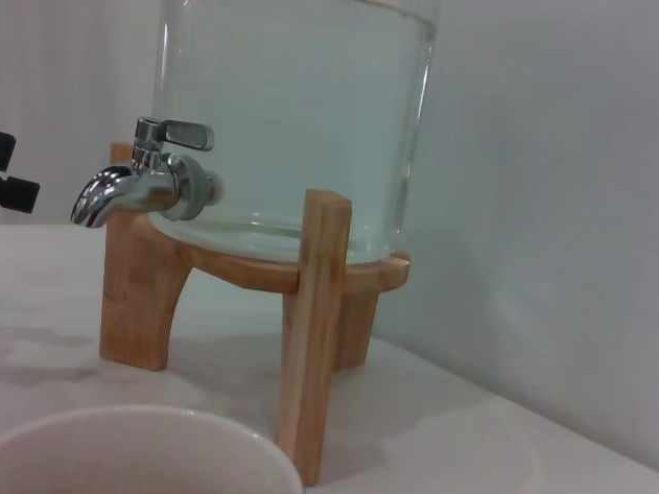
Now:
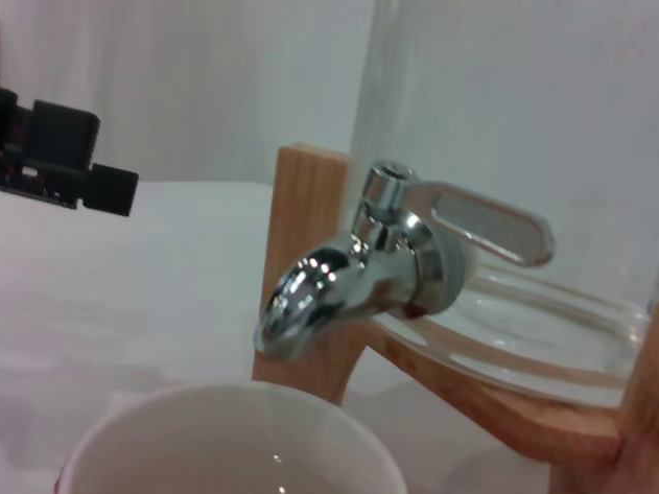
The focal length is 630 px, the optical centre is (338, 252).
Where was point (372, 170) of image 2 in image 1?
[138, 120]
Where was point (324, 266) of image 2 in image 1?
[113, 175]
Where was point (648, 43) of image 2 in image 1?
[291, 52]
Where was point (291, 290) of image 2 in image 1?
[89, 191]
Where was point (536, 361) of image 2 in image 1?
[263, 246]
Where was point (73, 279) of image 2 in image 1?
out of view
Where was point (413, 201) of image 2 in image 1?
[160, 133]
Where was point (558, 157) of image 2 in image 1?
[257, 118]
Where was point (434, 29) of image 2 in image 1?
[185, 50]
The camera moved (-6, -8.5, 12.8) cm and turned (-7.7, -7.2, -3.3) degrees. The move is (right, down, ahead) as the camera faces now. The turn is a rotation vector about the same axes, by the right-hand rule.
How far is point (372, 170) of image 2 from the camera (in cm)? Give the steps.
In image 1: (138, 120)
Lens distortion: small
Without the rotation = (138, 120) rotated by (7.7, 7.2, 3.3) degrees = (227, 25)
Disparity in x = 227 - 372 = -145 px
Pixels from centre = 227 - 338 = -111 px
Depth = (focal length * move right - pixels from centre * move ahead) / disparity = (630 * (-6) - (-111) * 12.8) / (-145) = (-3780 - (-1420.8)) / (-145) = -2359.2 / (-145) = 16.3 cm
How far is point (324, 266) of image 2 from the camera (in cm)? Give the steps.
In image 1: (113, 175)
Lens distortion: small
Without the rotation = (113, 175) rotated by (7.7, 7.2, 3.3) degrees = (201, 81)
Disparity in y = 81 - 266 = -185 px
Pixels from centre = 81 - 252 = -171 px
Depth = (focal length * move down - pixels from centre * move ahead) / disparity = (630 * (-8.5) - (-171) * 12.8) / (-185) = (-5355 - (-2188.8)) / (-185) = -3166.2 / (-185) = 17.1 cm
